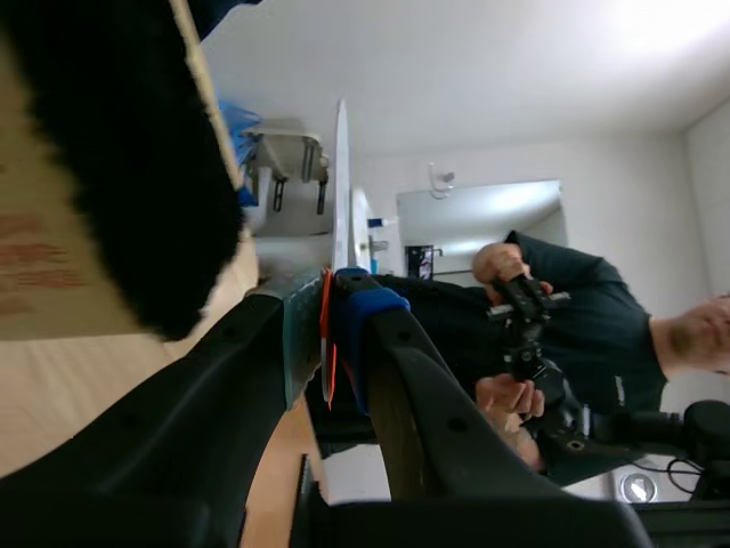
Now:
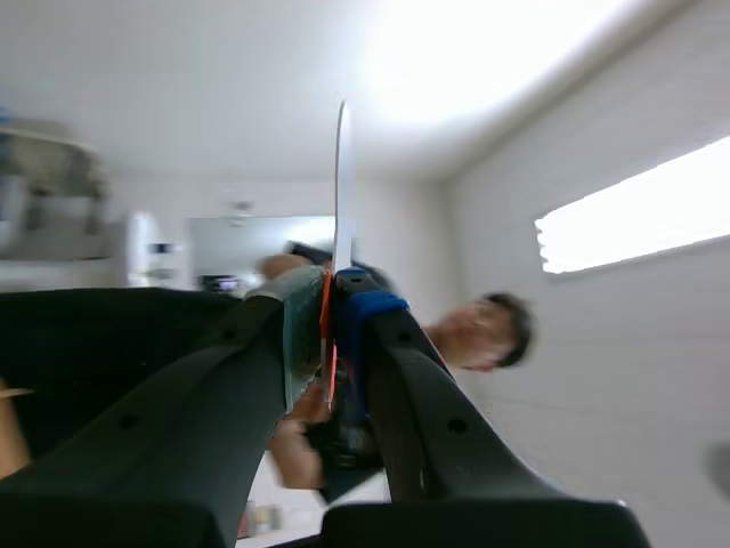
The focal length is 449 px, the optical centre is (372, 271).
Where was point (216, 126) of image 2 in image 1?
[424, 101]
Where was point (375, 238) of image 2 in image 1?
[590, 201]
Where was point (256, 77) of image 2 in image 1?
[464, 46]
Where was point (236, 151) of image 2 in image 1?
[442, 123]
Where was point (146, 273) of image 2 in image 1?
[364, 245]
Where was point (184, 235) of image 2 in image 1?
[395, 209]
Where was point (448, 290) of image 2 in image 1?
[683, 258]
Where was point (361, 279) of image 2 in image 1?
on the gripper
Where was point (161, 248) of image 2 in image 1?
[376, 222]
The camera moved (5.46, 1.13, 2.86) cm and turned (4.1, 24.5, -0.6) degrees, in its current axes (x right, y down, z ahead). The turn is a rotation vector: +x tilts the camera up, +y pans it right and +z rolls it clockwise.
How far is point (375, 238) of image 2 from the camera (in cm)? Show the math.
In image 1: (590, 201)
Lens distortion: small
Without the rotation = (590, 201) rotated by (-4.1, -24.5, 0.6) degrees = (383, 240)
Shift in x = 383 - 375 = 8 px, too small to triangulate
Depth by eye ≈ 251.8 cm
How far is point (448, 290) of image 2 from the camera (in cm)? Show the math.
In image 1: (683, 258)
Lens distortion: small
Without the rotation = (683, 258) rotated by (-4.1, -24.5, 0.6) degrees = (453, 292)
Shift in x = 453 - 448 = 5 px, too small to triangulate
Depth by eye ≈ 269.5 cm
